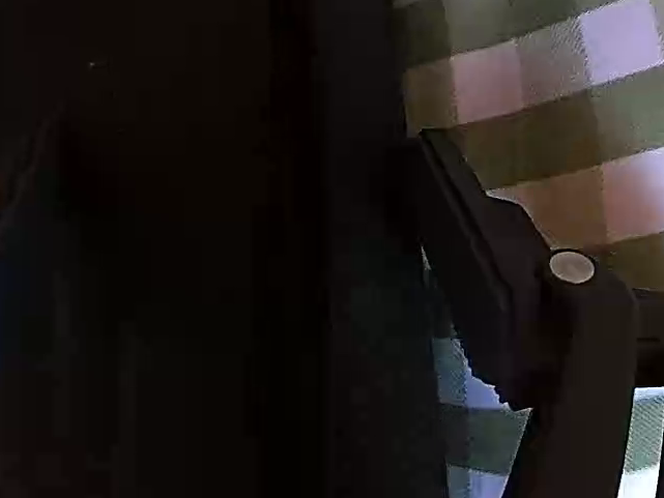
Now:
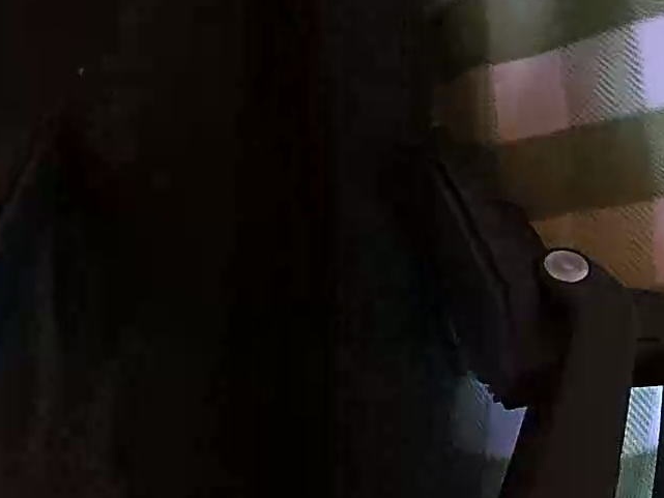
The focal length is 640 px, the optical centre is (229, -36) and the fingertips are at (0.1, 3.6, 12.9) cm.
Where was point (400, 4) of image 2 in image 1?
[372, 13]
